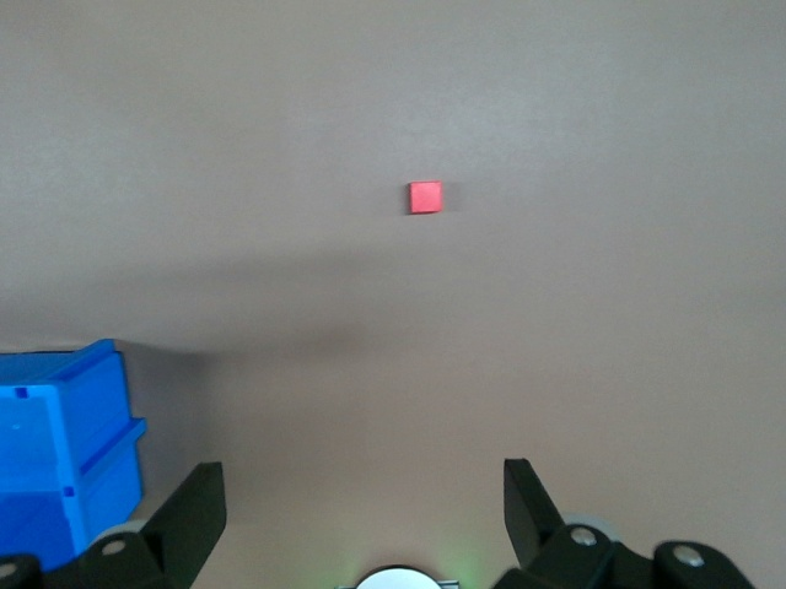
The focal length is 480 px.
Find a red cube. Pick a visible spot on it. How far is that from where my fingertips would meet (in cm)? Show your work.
Where the fingertips would meet: pixel (364, 469), depth ≈ 16.4 cm
Red cube: pixel (424, 195), depth ≈ 55.2 cm
Forward = object depth - fingertip depth = 55.2 - 16.4 = 38.8 cm
Right of the fingertips ≈ 4.4 cm
Down from the fingertips ≈ -17.7 cm
Straight-line distance = sqrt(forward^2 + right^2 + down^2) = sqrt(38.8^2 + 4.4^2 + (-17.7)^2) = 42.9 cm
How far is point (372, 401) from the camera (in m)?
0.644
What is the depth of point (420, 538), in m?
0.693
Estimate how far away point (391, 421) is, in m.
0.650
